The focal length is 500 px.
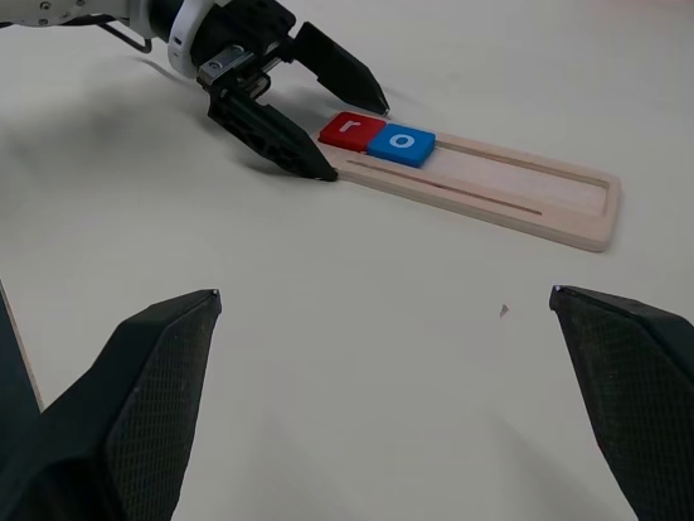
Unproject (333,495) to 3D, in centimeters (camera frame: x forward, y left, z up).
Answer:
(15.5, 0.4, -7.3)

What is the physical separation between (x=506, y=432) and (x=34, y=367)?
182 mm

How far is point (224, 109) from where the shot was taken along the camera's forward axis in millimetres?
271

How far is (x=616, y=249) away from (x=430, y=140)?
11.6cm

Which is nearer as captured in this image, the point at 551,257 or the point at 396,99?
the point at 551,257

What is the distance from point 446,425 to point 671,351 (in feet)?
0.363

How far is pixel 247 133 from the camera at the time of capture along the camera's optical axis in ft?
0.905

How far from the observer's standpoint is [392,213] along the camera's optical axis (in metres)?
0.260

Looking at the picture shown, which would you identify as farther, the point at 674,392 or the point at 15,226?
the point at 15,226

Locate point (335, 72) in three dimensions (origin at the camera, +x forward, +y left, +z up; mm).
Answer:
(319, 7, 121)

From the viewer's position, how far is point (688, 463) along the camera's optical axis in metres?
0.065

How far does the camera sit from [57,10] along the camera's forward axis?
0.271 metres

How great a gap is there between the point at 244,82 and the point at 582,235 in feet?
0.631

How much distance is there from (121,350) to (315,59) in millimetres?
286

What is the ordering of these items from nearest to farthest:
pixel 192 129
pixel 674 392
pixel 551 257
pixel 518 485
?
1. pixel 674 392
2. pixel 518 485
3. pixel 551 257
4. pixel 192 129

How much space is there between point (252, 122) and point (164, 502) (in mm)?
228

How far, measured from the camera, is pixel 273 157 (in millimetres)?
279

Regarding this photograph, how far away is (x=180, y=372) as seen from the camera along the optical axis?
3.09 inches

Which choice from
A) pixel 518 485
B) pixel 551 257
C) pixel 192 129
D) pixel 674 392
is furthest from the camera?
pixel 192 129

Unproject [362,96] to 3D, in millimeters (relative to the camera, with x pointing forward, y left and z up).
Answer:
(324, -10, 107)

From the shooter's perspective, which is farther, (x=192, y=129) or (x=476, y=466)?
(x=192, y=129)

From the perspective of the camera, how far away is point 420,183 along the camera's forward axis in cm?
26.7

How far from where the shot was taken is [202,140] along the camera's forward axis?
0.309 metres
